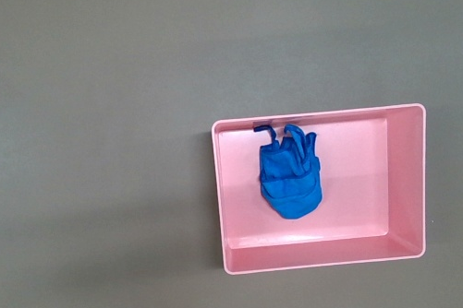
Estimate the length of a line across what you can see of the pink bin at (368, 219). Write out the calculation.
Real size ≈ 33.4 cm
Opposite edges: (218, 198), (424, 180)
Apparent size = sqrt((424 - 218)^2 + (198 - 180)^2) = 207 px
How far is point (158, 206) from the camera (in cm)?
64.7
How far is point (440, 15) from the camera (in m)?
0.595
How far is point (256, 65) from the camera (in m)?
0.608
